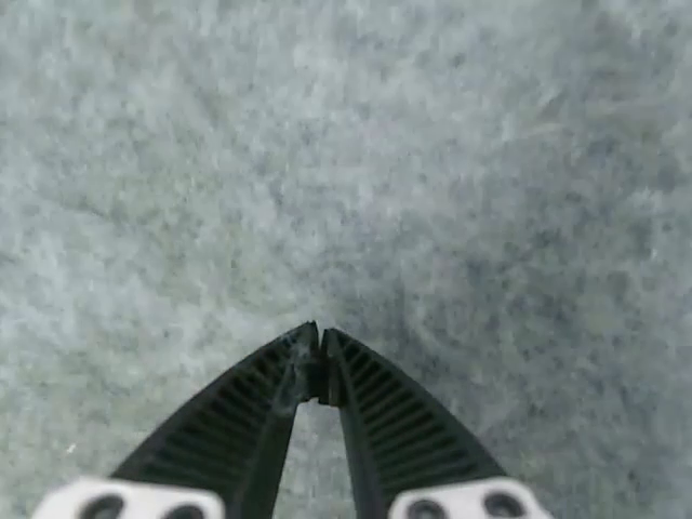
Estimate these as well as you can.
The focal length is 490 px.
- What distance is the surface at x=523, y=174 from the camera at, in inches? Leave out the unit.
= 6
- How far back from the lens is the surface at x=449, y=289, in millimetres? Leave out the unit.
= 138
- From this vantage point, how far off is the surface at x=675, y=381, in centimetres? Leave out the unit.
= 13
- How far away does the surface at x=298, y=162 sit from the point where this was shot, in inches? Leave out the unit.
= 6
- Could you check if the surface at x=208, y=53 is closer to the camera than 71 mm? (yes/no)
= no
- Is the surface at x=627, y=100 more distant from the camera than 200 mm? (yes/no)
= no
